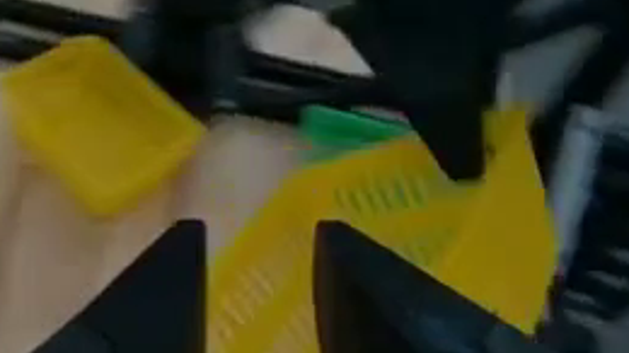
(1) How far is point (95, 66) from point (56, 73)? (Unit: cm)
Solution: 4.0 centimeters
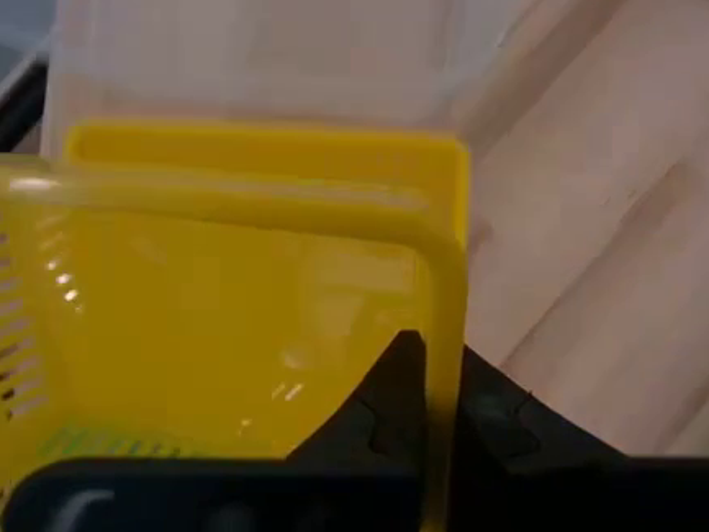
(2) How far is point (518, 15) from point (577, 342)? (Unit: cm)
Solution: 25.2 centimeters
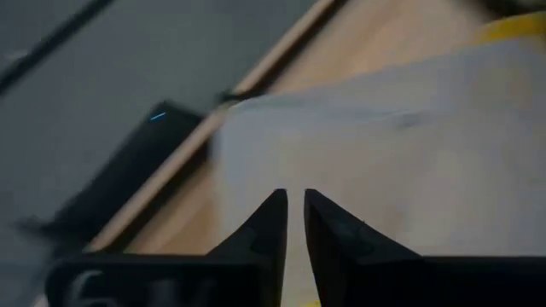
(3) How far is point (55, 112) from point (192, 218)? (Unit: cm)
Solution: 111.3 centimeters
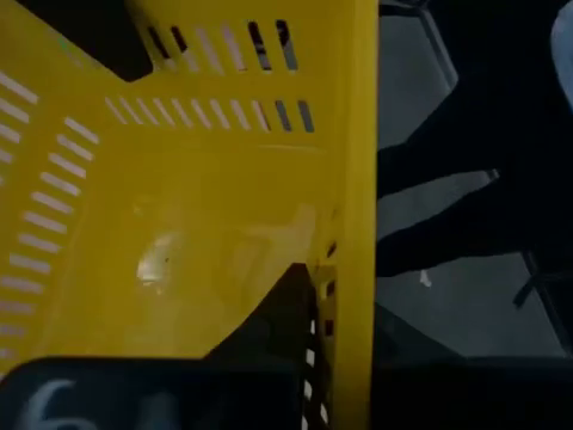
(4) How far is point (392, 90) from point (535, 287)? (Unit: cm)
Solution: 129.6 centimeters
